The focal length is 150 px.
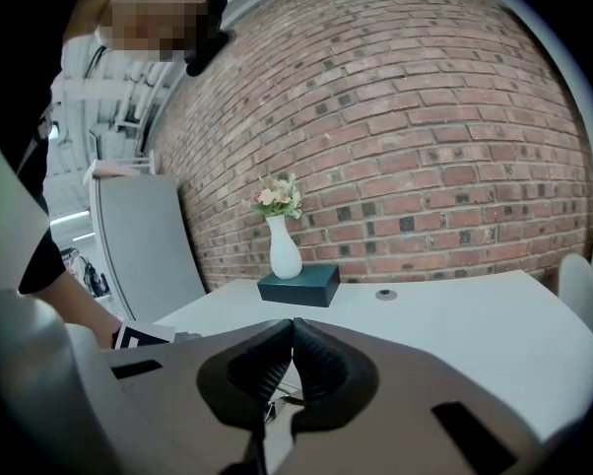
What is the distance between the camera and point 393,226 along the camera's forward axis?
1.326 feet

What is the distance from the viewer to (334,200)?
472 millimetres

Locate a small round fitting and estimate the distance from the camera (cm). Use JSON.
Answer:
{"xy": [387, 295], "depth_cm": 36.3}

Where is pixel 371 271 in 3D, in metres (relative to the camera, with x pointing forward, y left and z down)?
(0.460, -0.253, 0.112)

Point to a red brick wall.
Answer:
(419, 139)

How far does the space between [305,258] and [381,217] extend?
1.004 ft

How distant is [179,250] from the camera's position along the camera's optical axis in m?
0.853

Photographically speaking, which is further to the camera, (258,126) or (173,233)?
(173,233)

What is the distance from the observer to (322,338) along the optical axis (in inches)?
2.92

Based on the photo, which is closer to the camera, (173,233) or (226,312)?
(226,312)

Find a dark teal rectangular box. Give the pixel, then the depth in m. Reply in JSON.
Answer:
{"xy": [298, 284], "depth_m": 0.417}

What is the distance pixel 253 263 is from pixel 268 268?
95mm

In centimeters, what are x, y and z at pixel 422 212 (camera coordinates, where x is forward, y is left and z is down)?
(35.7, -36.4, -7.6)

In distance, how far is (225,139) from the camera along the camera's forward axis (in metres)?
0.640

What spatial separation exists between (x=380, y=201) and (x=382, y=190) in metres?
0.033

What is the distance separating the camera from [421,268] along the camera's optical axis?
38.2cm

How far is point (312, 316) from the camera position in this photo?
1.182 feet

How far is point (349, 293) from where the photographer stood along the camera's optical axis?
431mm

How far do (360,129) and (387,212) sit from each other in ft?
0.875

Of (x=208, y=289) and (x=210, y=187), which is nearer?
(x=210, y=187)
